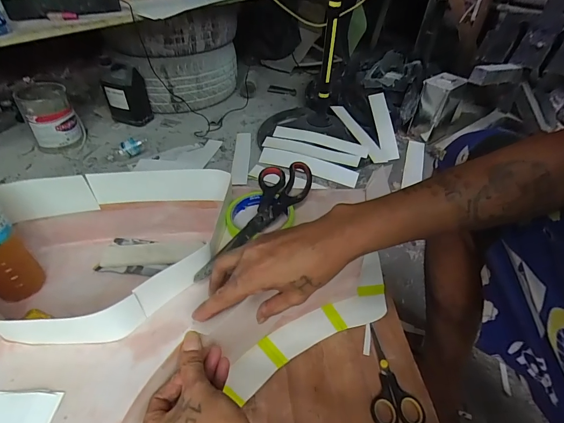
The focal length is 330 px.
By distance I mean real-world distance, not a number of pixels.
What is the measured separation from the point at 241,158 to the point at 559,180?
105.9cm

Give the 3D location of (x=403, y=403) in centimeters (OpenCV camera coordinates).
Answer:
(15.1, 23.9, 41.3)

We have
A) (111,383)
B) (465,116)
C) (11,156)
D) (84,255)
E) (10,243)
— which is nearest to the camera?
(111,383)

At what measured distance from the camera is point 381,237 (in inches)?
12.21

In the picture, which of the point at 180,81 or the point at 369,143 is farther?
the point at 180,81

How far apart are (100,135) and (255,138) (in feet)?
2.074

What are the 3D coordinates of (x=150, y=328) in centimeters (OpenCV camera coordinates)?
(-13.7, 12.1, 33.9)

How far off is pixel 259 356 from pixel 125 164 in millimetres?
978

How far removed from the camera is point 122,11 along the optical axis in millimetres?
1023

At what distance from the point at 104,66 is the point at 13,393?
1291 millimetres

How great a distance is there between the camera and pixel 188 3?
3.521 ft

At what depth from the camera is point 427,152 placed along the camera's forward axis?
129.4 centimetres

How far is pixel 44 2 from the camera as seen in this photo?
0.938 m

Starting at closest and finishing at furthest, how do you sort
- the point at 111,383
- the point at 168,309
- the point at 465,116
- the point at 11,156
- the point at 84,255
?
the point at 111,383
the point at 168,309
the point at 84,255
the point at 11,156
the point at 465,116

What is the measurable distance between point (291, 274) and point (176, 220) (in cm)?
29.5

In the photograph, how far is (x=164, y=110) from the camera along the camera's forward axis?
145.9 centimetres

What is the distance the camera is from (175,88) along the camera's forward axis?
1.410 m

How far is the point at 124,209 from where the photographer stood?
1.641ft

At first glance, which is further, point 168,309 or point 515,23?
point 515,23

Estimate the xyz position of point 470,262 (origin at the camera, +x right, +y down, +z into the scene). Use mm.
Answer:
(244, 66, 433)

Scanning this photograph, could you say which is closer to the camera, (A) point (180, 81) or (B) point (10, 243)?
(B) point (10, 243)

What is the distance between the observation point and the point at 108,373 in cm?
30.7

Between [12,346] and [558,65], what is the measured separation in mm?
1668
